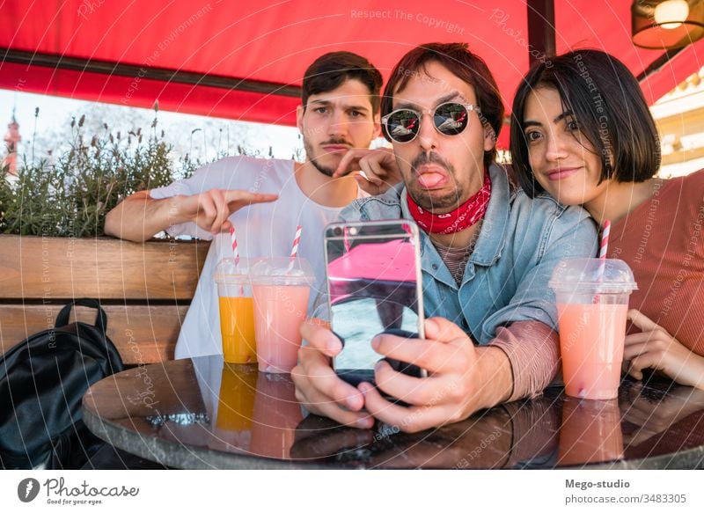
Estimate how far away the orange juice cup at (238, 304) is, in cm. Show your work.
Edges: (231, 257), (240, 364)
Actual size ≈ 18.2 cm
Apparent size = √((240 - 231)² + (364 - 257)²) = 107 px
Focal length ≈ 650 px
Depth = focal length × actual size / apparent size = 650 × 18.2 / 107 = 110.6 cm
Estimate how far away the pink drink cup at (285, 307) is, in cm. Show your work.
Edges: (282, 256), (282, 373)
Actual size ≈ 18.4 cm
Apparent size = 373 - 256 = 117 px
Depth = focal length × actual size / apparent size = 650 × 18.4 / 117 = 102.2 cm
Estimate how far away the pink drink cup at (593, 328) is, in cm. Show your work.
Edges: (592, 257), (592, 400)
Actual size ≈ 18.7 cm
Apparent size = 400 - 257 = 143 px
Depth = focal length × actual size / apparent size = 650 × 18.7 / 143 = 85.0 cm
